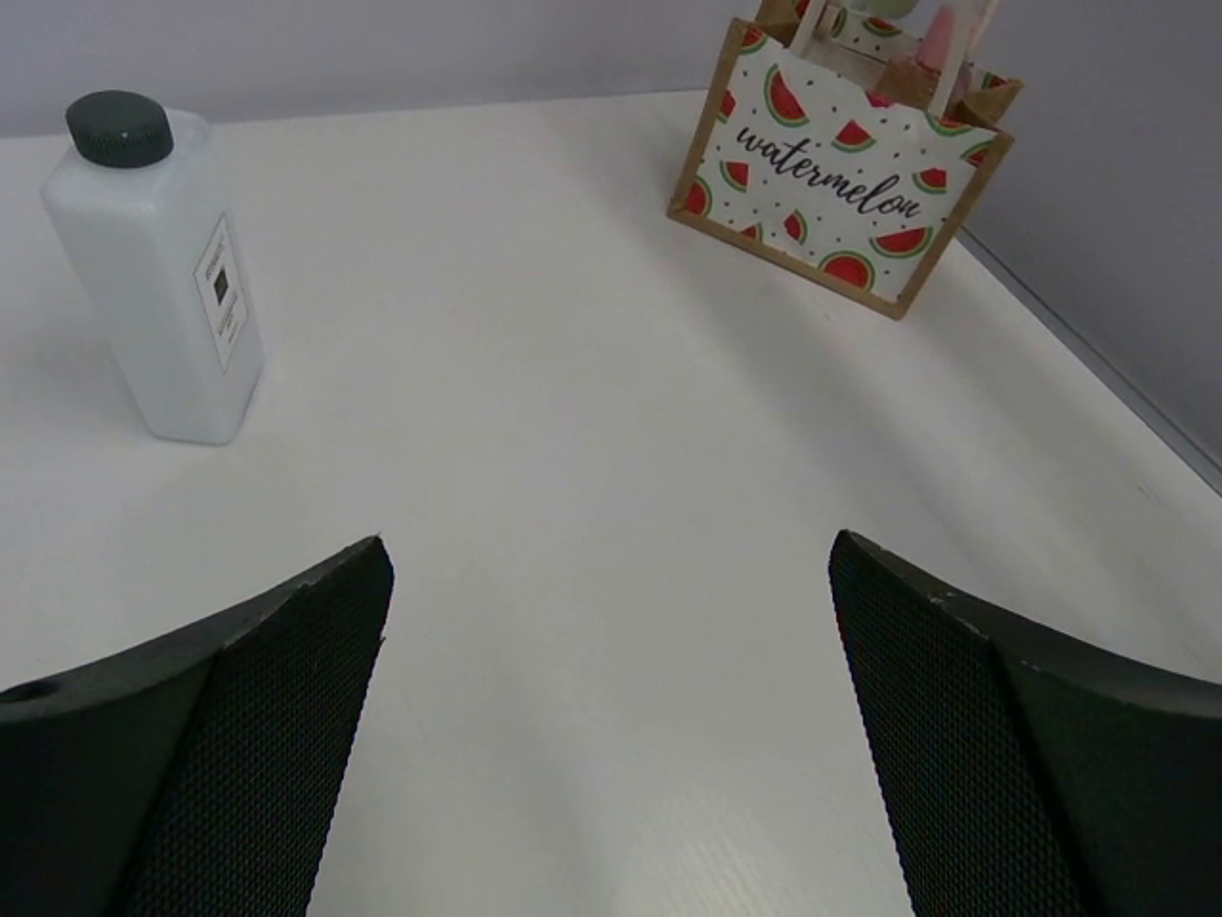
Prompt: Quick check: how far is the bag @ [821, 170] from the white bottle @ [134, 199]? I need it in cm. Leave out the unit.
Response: 43.2

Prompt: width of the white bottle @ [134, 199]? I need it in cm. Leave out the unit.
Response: 6.7

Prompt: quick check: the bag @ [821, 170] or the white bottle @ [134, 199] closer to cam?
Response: white bottle

